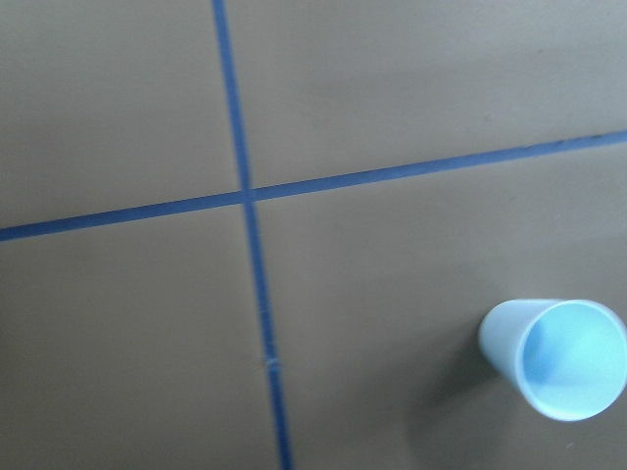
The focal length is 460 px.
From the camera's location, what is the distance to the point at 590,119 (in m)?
0.385

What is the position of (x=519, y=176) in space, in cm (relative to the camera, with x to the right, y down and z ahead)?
(17.1, -5.1, 38.0)

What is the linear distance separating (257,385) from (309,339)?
0.055m

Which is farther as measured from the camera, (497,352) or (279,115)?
(279,115)

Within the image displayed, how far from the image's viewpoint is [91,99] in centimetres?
35.9

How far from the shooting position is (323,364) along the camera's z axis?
0.366m

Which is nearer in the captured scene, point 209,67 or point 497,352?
point 497,352

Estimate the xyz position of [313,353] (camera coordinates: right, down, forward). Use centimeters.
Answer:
(0.0, 9.4, 36.6)

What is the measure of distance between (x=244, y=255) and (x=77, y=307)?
13.5 cm

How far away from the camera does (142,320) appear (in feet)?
1.174

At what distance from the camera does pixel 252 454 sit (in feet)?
1.184

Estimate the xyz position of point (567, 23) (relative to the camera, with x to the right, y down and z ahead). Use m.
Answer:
(0.215, -0.182, 0.385)

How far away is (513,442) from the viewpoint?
0.376 meters

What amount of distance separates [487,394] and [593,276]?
13.3 cm

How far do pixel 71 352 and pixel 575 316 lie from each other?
38.8cm

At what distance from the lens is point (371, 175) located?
1.221 ft

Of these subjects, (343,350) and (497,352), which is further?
(343,350)

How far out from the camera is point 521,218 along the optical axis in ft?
1.245

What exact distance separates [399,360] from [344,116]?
204mm

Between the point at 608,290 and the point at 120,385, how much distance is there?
1.338 ft

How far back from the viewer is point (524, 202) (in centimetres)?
38.0
